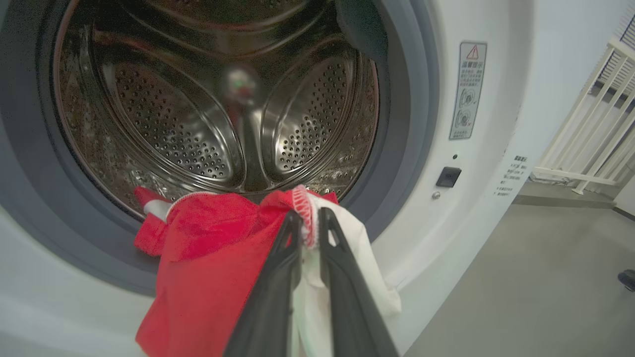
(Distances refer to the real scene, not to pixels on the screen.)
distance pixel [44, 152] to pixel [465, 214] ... 38.5 centimeters
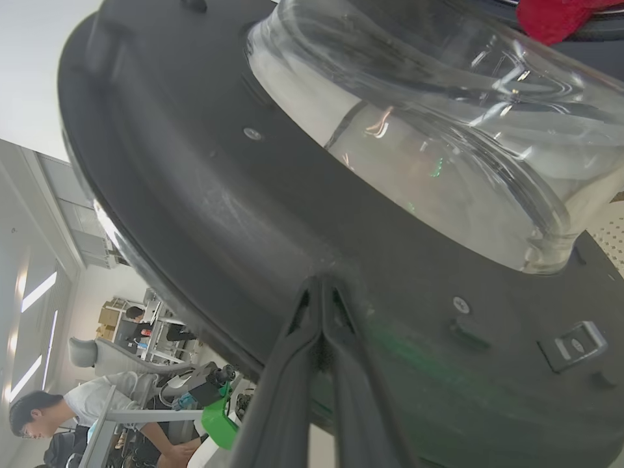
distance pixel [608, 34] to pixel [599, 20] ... 1.9 centimeters
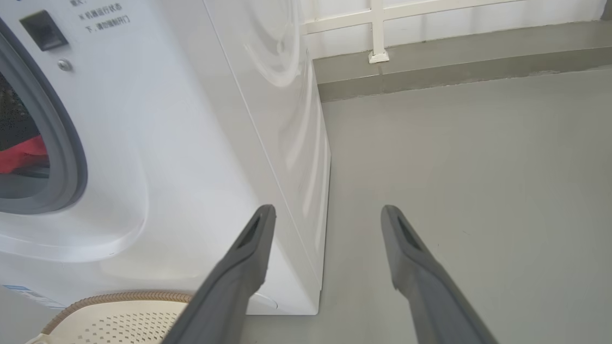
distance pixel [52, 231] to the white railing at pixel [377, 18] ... 94.9 centimeters
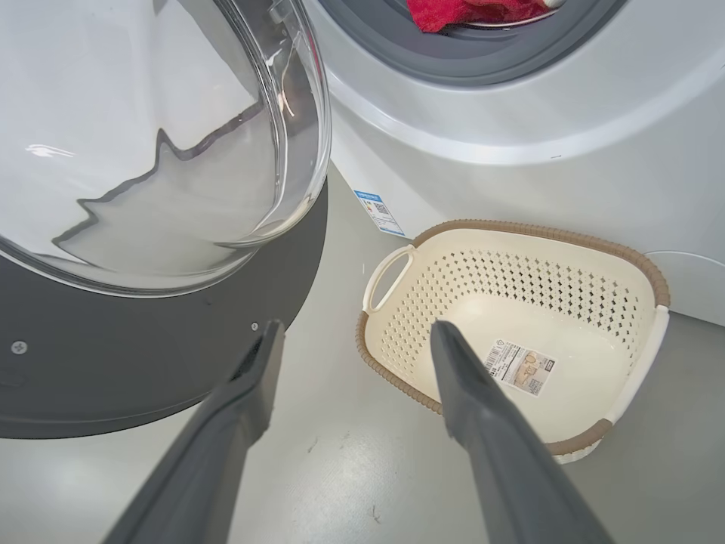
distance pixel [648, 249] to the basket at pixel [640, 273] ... 3.0 centimeters
